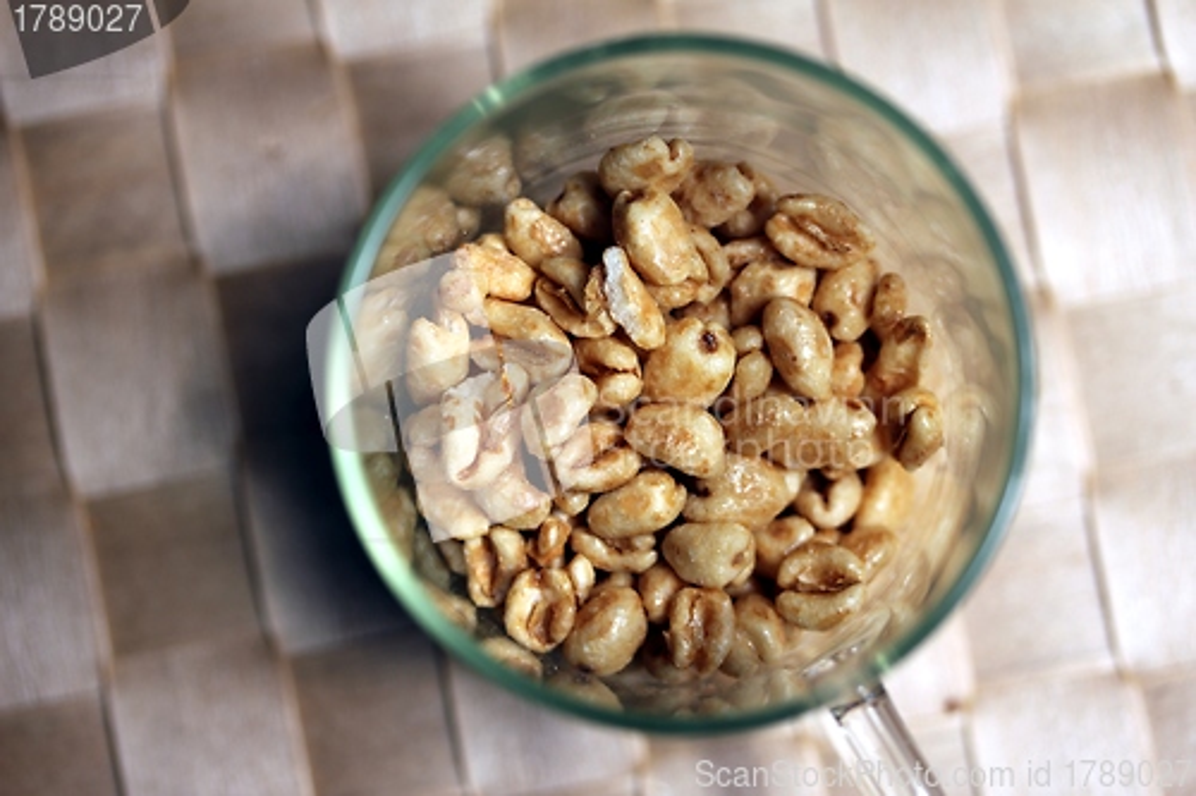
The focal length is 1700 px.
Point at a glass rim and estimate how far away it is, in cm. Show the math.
Position in the image: (371, 507)
Endpoints: (515, 689), (831, 68)
Size in the image = √((831 − 515)² + (689 − 68)²) = 697 px
True size ≈ 7.5 cm
Depth = focal length × true size / size in the image = 1700 × 7.5 / 697 = 18.3 cm
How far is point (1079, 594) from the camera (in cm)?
22.4
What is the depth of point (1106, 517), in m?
0.22
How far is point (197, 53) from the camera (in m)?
0.22
